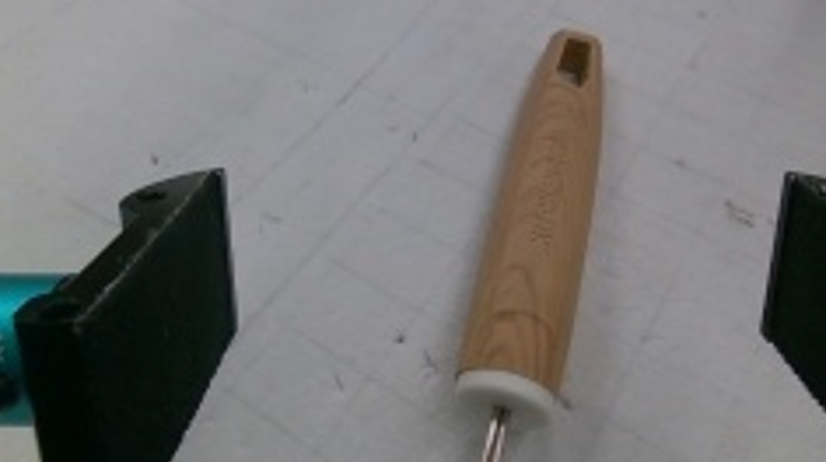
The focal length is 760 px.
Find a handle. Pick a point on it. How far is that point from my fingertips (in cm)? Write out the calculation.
Where the fingertips would meet: pixel (492, 229), depth ≈ 11.4 cm
Handle: pixel (516, 337), depth ≈ 15.3 cm
Ahead = object depth - fingertip depth = 15.3 - 11.4 = 3.9 cm
Right of the fingertips ≈ 0.8 cm
Down from the fingertips ≈ 2.5 cm
Total distance = √(ahead² + right² + down²) = √(3.9² + 0.8² + 2.5²) = 4.7 cm
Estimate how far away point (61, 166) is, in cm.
20.4
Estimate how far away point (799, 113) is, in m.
0.227
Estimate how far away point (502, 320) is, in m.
0.156
